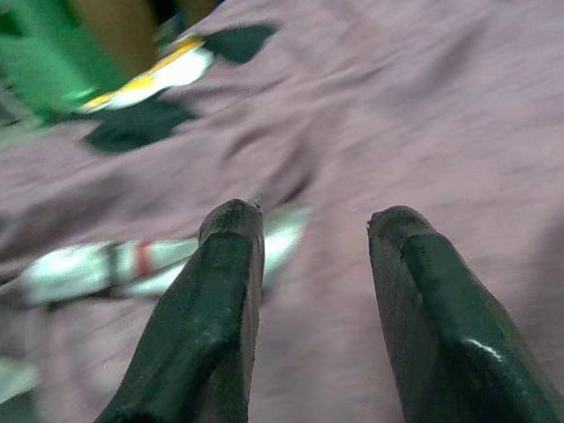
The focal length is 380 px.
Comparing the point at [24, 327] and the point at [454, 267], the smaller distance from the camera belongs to the point at [454, 267].
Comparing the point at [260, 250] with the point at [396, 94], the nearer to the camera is the point at [260, 250].
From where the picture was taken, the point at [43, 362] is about 179 mm away.
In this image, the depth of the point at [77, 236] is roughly 205 mm.
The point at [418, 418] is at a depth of 70 mm.
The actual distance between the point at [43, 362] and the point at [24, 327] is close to 22 mm.
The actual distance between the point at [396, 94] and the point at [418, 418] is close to 233 mm.
